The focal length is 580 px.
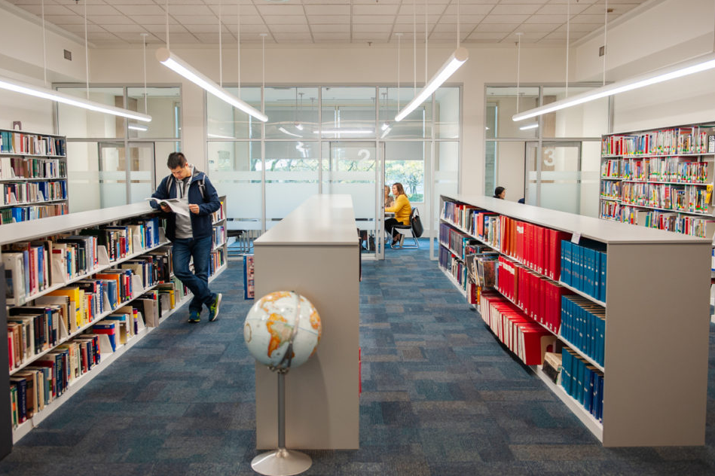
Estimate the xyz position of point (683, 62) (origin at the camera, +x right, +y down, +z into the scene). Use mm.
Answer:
(2668, -1432, 4729)

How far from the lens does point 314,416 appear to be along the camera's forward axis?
10.1 ft

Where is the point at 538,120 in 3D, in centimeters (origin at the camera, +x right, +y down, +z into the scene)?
(323, -211, 1034)

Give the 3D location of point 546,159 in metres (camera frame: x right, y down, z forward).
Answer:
(3.39, -1.41, 10.36)

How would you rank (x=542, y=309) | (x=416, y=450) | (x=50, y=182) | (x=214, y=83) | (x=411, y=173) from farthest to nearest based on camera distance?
1. (x=411, y=173)
2. (x=50, y=182)
3. (x=214, y=83)
4. (x=542, y=309)
5. (x=416, y=450)

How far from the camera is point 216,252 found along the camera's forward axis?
825 centimetres

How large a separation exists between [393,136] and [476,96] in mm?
1602

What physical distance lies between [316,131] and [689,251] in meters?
7.90

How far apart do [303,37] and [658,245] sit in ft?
25.2

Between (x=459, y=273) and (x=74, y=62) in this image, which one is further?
(x=74, y=62)

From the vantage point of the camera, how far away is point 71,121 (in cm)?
1013

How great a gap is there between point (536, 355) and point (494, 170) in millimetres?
7064

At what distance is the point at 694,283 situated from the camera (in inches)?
120

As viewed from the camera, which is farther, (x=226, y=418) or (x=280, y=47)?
(x=280, y=47)

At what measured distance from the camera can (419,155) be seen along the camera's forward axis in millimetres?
11140

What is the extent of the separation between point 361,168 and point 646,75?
5.77m

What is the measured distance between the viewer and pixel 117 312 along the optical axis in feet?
16.3

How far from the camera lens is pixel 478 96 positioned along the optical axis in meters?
10.1

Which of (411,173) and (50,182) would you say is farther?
(411,173)

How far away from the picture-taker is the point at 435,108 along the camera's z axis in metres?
10.3

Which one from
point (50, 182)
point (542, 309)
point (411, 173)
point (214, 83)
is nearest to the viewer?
point (542, 309)

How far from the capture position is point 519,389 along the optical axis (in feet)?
13.2

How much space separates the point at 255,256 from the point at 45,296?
178 cm
